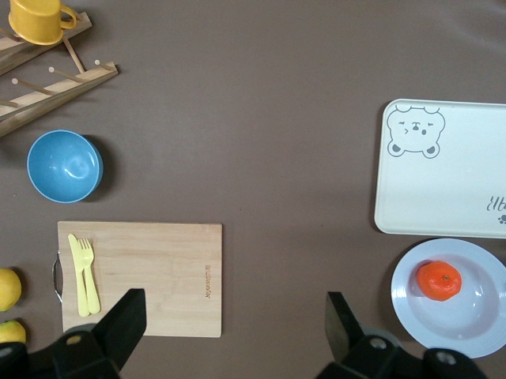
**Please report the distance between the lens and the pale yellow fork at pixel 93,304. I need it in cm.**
Around 62.2 cm.

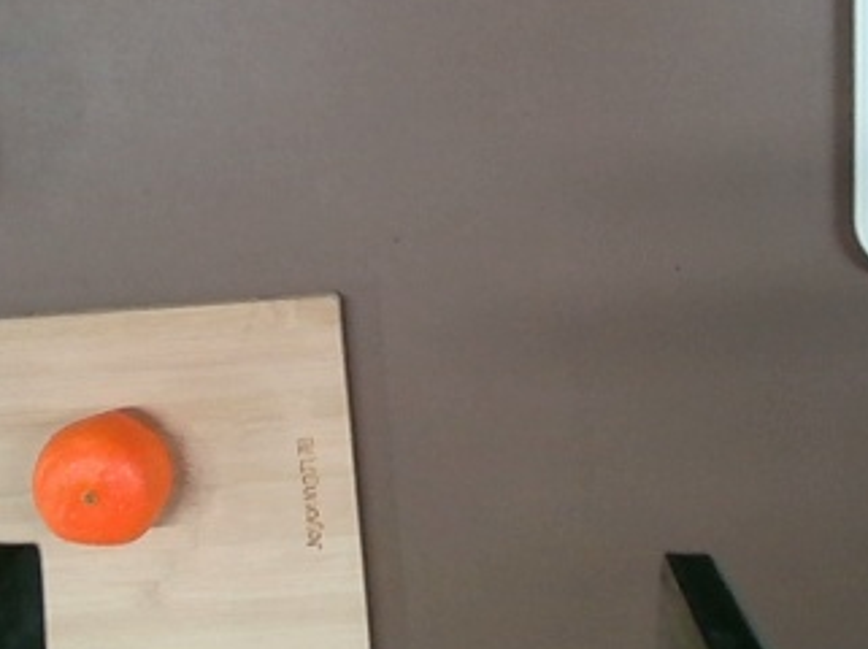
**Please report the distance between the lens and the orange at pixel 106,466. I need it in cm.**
Around 57.0 cm.

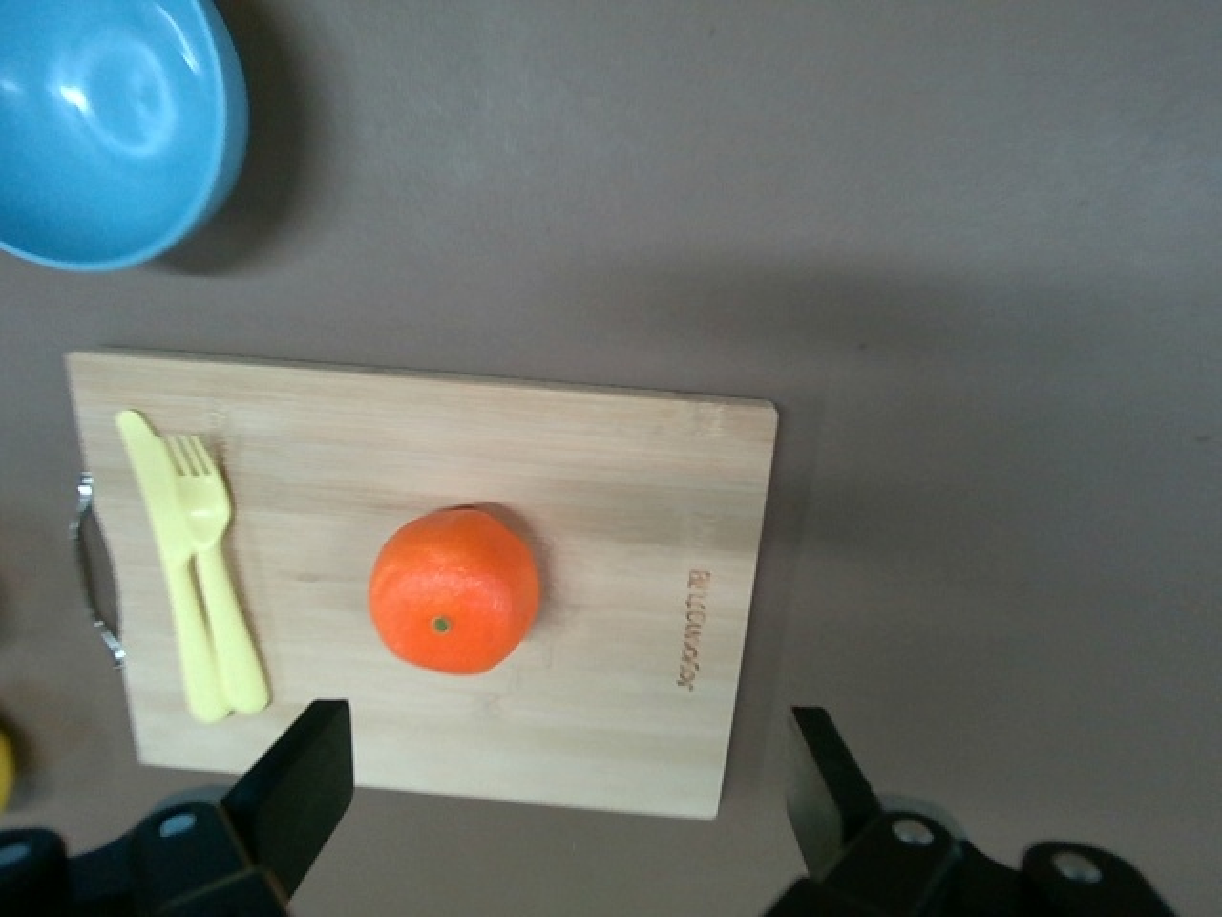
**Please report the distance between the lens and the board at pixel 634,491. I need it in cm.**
Around 35.1 cm.

